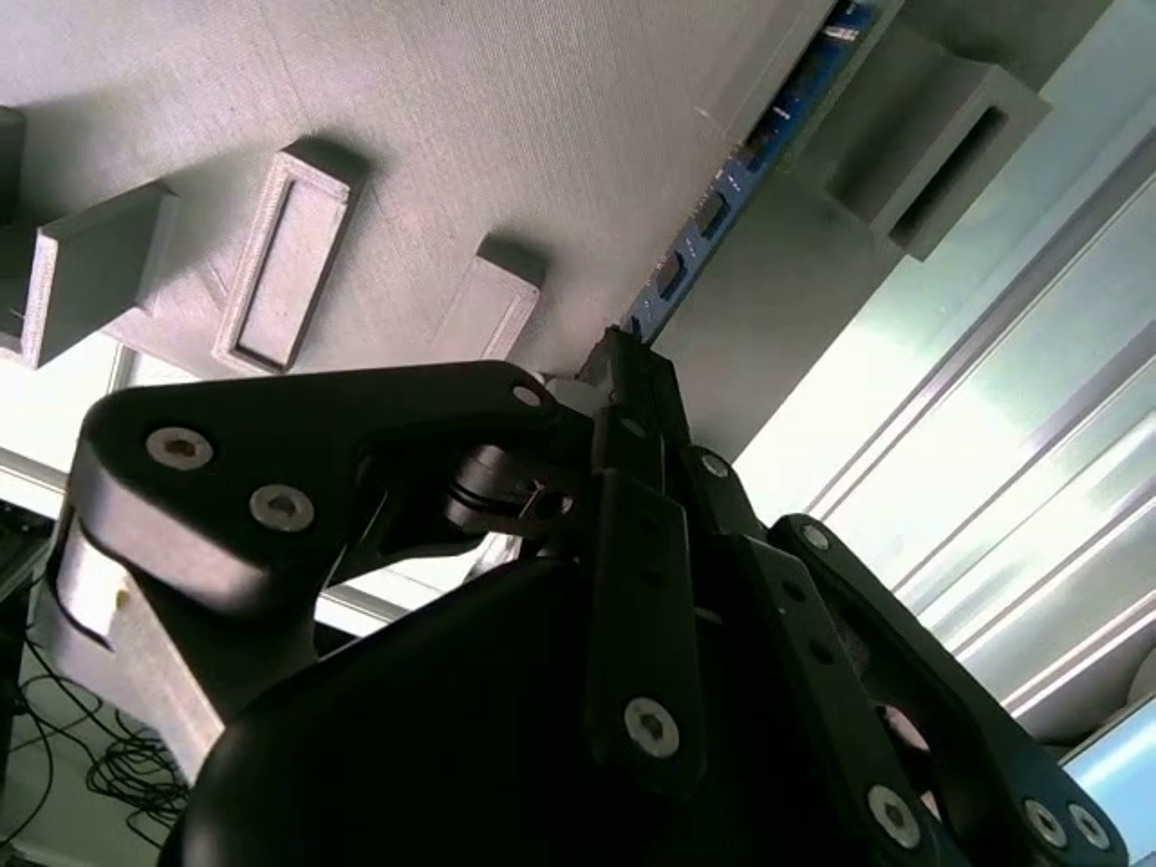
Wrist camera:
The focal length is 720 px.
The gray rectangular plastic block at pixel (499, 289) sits 16.7 centimeters from the camera.
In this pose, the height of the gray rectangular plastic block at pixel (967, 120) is 2.8 centimeters.
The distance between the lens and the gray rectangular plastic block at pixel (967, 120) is 13.4 centimeters.
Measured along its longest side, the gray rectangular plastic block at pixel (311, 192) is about 5.9 centimeters.
